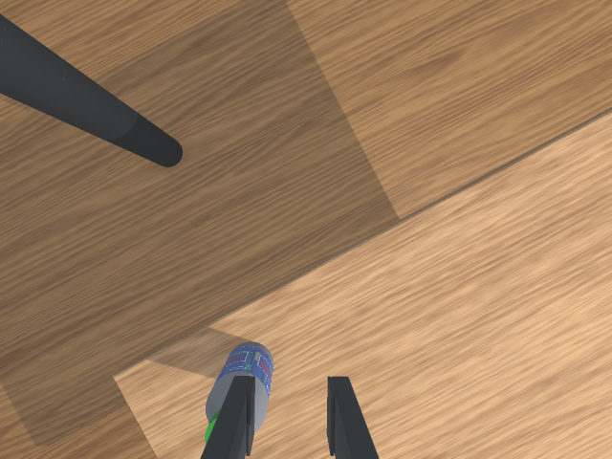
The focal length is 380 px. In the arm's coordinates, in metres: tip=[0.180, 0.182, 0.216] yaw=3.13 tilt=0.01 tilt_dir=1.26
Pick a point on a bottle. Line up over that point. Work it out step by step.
Bottle: at (243, 364)
Spot straight below the gripper: (293, 290)
Error right in the picture ≈ -0.042 m
Error up in the picture ≈ -0.055 m
Picture right, in the arm's axes = (cos(yaw), sin(yaw)) = (cos(3.13), sin(3.13)) = (-1.000, 0.012)
Picture up, in the arm's axes = (-sin(yaw), cos(yaw)) = (-0.012, -1.000)
Move = error right × picture right + error up × picture up = -0.042 × (-1.000, 0.012) + (-0.055) × (-0.012, -1.000) = (0.043, 0.054) m
Goal = tip + move = (0.180, 0.182) + (0.043, 0.054) = (0.223, 0.236) m
Distance to move = √(0.043² + 0.054²) = 0.069 m
Lined up to begin with (within 0.02 m)? 0.069 ≥ 0.02, so no
